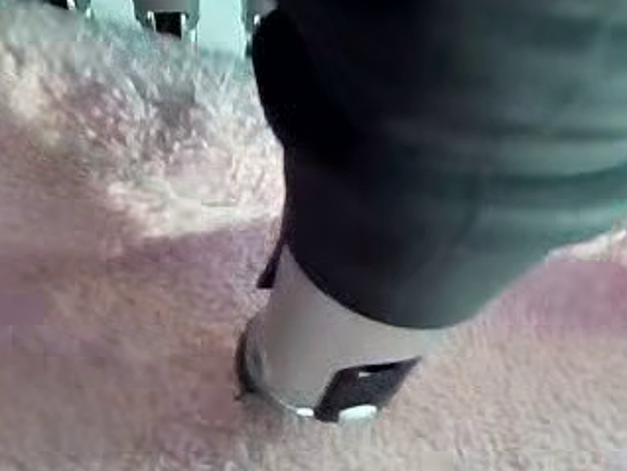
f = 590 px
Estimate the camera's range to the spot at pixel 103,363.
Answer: 10.2 centimetres.
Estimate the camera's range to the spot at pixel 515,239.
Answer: 7.6 centimetres.
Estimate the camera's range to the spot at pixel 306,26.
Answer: 6.4 centimetres.
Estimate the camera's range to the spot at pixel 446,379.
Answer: 11.2 centimetres.
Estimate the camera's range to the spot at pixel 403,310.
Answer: 8.4 centimetres.
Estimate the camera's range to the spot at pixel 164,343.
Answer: 10.4 centimetres.
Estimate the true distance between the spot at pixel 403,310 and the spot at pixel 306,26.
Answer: 4.0 centimetres.
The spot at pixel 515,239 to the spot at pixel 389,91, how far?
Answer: 2.6 centimetres.
